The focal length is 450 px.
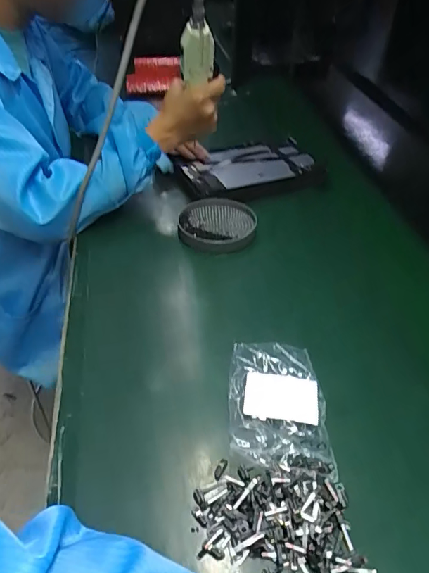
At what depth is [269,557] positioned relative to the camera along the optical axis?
0.343m

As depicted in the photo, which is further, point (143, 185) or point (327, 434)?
point (143, 185)

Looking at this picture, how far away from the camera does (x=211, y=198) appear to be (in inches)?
28.23

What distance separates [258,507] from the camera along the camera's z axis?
36.5cm

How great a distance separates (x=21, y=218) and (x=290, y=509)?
493mm

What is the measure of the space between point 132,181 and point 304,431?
1.409 feet

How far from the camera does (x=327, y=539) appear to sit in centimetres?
35.1

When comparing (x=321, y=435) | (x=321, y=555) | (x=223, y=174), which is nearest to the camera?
(x=321, y=555)

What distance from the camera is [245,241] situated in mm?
646

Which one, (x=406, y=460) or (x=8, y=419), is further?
(x=8, y=419)

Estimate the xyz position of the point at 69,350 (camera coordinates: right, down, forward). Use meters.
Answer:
(-0.161, 0.071, 0.504)

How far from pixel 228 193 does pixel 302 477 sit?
0.455 m

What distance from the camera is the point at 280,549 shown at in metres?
0.345

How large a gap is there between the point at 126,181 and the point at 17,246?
203mm

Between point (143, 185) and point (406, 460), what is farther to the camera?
point (143, 185)

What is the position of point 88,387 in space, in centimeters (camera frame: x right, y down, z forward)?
(-12.9, 10.4, 46.6)

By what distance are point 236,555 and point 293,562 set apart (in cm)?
4.3

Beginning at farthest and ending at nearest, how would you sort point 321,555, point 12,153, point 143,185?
point 143,185, point 12,153, point 321,555

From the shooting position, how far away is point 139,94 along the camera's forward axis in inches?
44.19

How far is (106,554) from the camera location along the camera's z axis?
11.86 inches

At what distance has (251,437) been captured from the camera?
0.414m

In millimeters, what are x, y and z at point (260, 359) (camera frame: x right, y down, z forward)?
(48, 76, 477)

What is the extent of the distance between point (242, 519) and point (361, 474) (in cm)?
11.8
